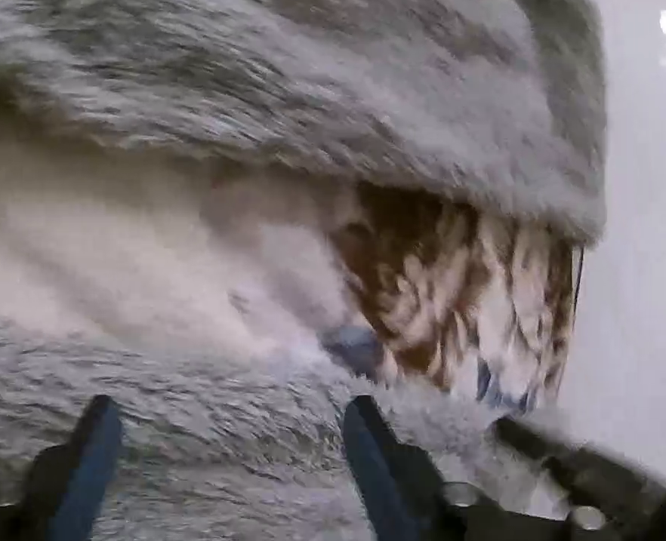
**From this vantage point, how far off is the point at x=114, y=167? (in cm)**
15.5

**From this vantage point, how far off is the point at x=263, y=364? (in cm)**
20.5

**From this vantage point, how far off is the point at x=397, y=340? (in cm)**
26.2

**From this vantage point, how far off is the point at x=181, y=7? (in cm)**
14.1

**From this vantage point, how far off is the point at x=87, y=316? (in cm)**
15.3

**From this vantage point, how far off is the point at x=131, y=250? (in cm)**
16.3

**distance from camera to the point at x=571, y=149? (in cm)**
35.6

